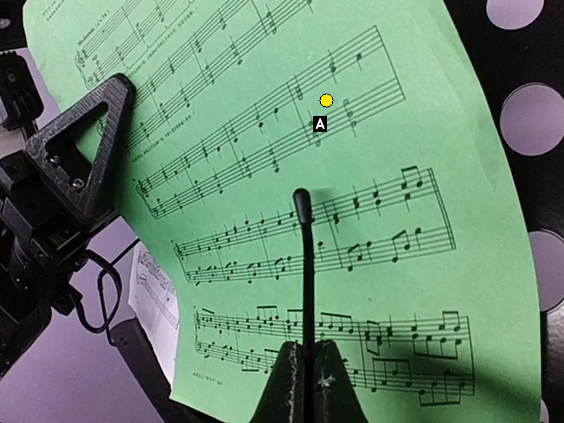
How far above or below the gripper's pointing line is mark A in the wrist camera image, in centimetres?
6.0cm up
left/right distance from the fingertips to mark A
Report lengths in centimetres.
0.6cm right
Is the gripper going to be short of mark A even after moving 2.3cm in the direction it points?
yes
